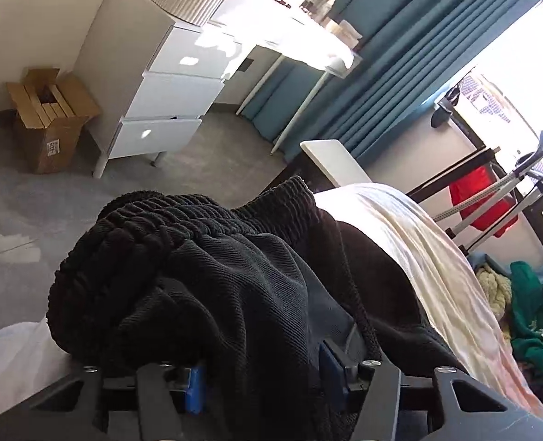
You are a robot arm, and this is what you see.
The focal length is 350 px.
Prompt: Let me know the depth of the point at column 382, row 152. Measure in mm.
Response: approx. 1830 mm

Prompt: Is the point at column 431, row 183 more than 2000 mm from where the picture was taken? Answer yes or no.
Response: no

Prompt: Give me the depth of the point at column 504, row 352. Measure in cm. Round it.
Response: approx. 63 cm

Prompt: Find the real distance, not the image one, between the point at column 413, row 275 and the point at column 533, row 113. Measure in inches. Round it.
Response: approx. 70 in

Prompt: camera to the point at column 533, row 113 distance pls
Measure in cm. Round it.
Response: approx. 151 cm

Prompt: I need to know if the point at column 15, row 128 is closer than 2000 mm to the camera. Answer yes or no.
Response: yes

